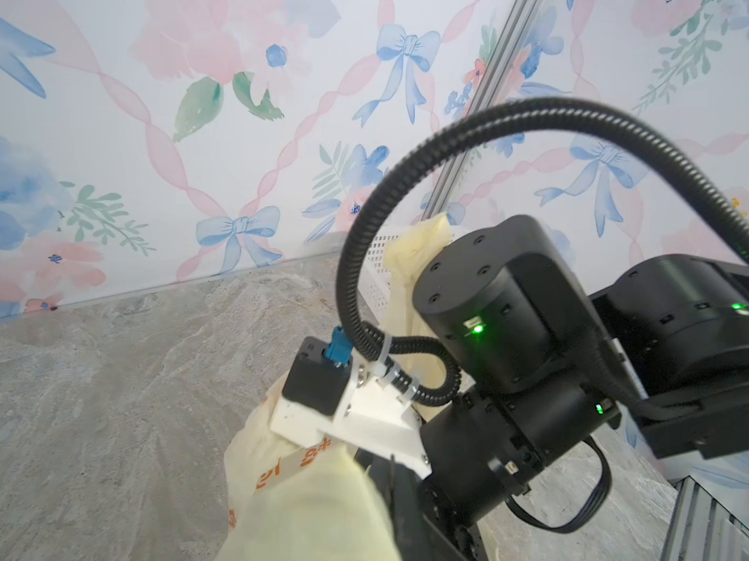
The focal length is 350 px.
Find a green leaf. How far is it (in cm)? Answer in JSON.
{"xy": [201, 105], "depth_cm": 46.4}
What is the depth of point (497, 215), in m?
0.832
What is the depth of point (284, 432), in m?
0.177
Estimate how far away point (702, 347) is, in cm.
14.3
